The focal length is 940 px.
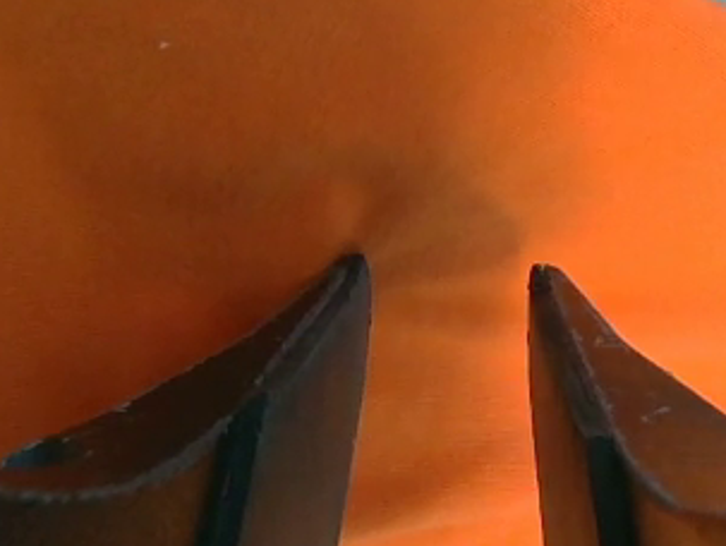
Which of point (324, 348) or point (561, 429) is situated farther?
point (324, 348)

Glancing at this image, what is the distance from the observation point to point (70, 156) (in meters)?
0.12

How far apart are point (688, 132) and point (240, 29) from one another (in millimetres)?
88

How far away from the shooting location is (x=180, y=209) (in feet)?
0.44

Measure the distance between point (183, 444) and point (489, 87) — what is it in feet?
0.26

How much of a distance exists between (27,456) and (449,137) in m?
0.08

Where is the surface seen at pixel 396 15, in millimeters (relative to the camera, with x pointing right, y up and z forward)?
(5, 36, 127)

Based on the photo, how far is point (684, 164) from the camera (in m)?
0.17

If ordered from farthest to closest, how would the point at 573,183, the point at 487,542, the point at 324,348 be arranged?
the point at 487,542 → the point at 573,183 → the point at 324,348

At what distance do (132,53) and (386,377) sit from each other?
0.260ft

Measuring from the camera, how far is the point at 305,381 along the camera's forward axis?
109 mm

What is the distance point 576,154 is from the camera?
15.7 cm

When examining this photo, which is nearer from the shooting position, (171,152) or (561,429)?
(561,429)

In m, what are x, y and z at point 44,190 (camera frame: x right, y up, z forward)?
(-0.041, 0.011, 0.126)

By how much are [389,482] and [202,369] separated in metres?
0.10

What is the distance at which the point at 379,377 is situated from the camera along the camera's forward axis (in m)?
0.17

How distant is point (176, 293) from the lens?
0.14 meters

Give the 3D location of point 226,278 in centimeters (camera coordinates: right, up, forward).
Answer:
(-2.0, -0.1, 14.5)

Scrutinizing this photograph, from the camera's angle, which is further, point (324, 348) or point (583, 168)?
point (583, 168)

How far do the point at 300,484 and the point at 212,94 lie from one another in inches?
2.02

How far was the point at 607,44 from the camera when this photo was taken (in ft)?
0.47

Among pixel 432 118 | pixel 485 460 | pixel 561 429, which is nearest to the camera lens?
pixel 561 429

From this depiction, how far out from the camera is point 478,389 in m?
0.18
